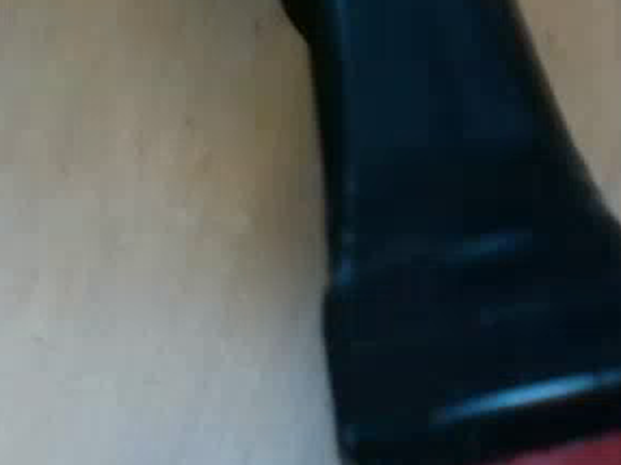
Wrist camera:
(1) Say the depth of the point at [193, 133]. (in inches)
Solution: 13 in
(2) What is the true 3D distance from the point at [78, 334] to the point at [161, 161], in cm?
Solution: 5 cm
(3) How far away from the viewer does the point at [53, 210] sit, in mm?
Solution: 319 mm
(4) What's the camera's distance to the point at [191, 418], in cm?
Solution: 29 cm
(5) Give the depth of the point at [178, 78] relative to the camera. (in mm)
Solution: 331 mm
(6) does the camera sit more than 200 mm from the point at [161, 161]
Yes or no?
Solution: yes
